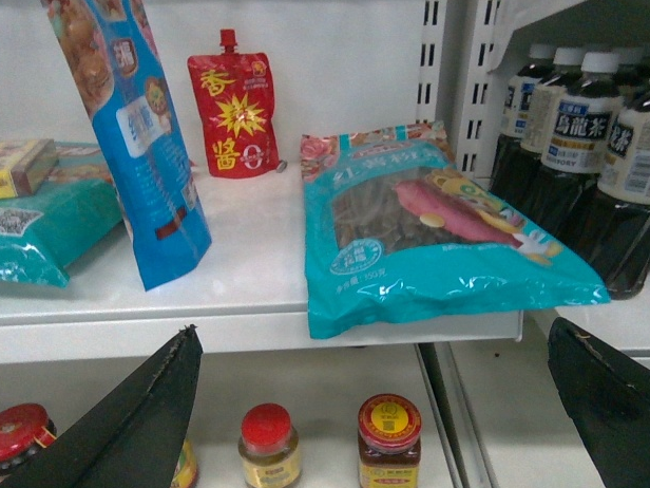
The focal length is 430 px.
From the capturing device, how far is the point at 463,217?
343 mm

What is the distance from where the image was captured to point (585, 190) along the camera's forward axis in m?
0.43

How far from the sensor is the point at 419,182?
15.60 inches

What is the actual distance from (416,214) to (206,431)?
43.9cm

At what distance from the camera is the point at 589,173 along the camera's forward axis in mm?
423

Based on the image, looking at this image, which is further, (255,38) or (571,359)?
(255,38)

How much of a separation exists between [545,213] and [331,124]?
0.30 meters

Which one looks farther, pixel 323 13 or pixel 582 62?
pixel 323 13

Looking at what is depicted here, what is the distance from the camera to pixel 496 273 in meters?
0.29

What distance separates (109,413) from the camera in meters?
0.07

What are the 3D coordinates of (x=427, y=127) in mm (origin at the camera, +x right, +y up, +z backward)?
(144, 164, -594)

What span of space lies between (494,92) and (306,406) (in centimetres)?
51.9

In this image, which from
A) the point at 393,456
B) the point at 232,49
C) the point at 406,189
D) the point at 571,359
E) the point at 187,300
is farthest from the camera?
the point at 232,49

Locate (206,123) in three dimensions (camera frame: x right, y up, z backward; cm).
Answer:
(-14.9, 15.2, -53.8)

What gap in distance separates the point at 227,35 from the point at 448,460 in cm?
59.1

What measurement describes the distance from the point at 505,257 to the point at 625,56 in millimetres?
305

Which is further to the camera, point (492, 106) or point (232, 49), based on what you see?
point (492, 106)

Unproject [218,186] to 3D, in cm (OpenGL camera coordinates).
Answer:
(-13.5, 7.3, -54.4)

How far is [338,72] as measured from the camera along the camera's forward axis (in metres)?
0.57

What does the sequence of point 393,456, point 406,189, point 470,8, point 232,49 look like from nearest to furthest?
point 406,189, point 393,456, point 232,49, point 470,8

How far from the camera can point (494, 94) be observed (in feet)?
1.91

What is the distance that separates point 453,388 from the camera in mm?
666

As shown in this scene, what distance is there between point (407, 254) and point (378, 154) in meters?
0.23
